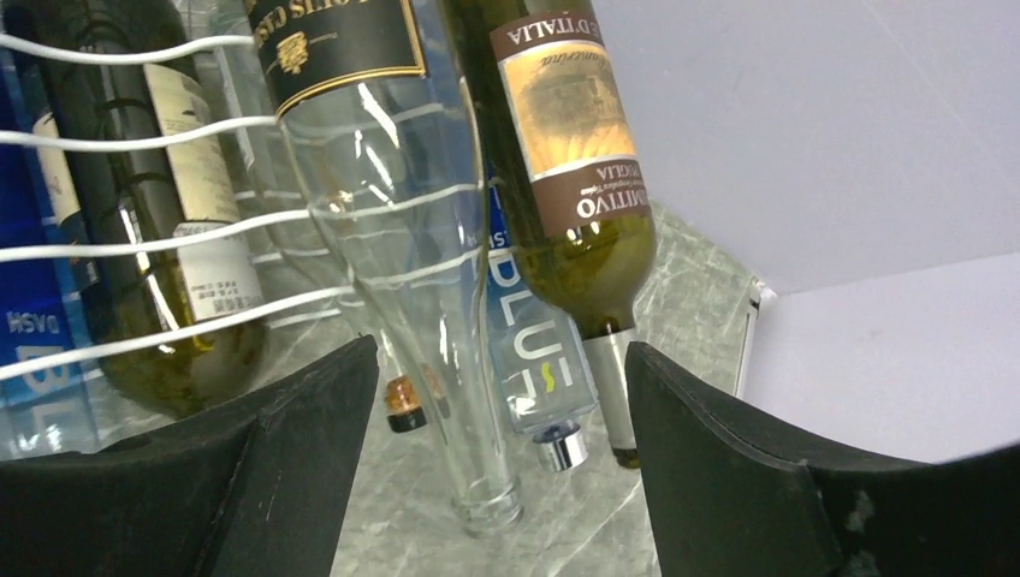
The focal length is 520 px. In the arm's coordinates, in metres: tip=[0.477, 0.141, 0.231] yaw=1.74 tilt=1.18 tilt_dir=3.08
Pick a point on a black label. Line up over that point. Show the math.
Black label: at (331, 42)
Where the gripper would land: (347, 389)
Gap right in the picture ≈ -0.050 m
Gap up in the picture ≈ 0.113 m
Picture right, in the arm's axes = (cos(yaw), sin(yaw)) = (cos(1.74), sin(1.74)) = (-0.168, 0.986)
Picture up, in the arm's axes = (-sin(yaw), cos(yaw)) = (-0.986, -0.168)
Move = gap right × picture right + gap up × picture up = -0.050 × (-0.168, 0.986) + 0.113 × (-0.986, -0.168) = (-0.103, -0.068) m
New position = tip + move = (0.477, 0.141) + (-0.103, -0.068) = (0.374, 0.073) m
Distance to move = √((-0.103)² + (-0.068)²) = 0.123 m
Lined up already (within 0.02 m)? 0.123 ≥ 0.02, so no
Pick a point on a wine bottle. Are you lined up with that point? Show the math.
Wine bottle: at (537, 66)
Where the gripper would land: (347, 389)
Gap right in the picture ≈ 0.040 m
Gap up in the picture ≈ 0.137 m
Picture right, in the arm's axes = (cos(yaw), sin(yaw)) = (cos(1.74), sin(1.74)) = (-0.168, 0.986)
Picture up, in the arm's axes = (-sin(yaw), cos(yaw)) = (-0.986, -0.168)
Move = gap right × picture right + gap up × picture up = 0.040 × (-0.168, 0.986) + 0.137 × (-0.986, -0.168) = (-0.142, 0.016) m
New position = tip + move = (0.477, 0.141) + (-0.142, 0.016) = (0.335, 0.157) m
Distance to move = √((-0.142)² + 0.016²) = 0.143 m
Lined up (within 0.02 m)? 0.143 ≥ 0.02, so no
